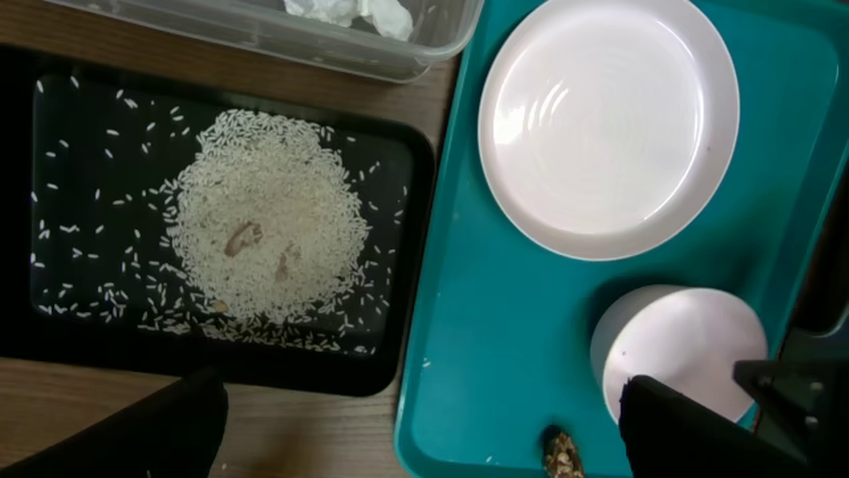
> Based on the image, should the gripper go right or left to line up with the teal tray seen at (514,300)?
Right
> Left or right in the image: which way should the white plate seen at (608,121) be moved to line up with the gripper?
Left
> To be placed on the teal tray seen at (514,300), does the white plate seen at (608,121) have to go down or up in the frame?
Down
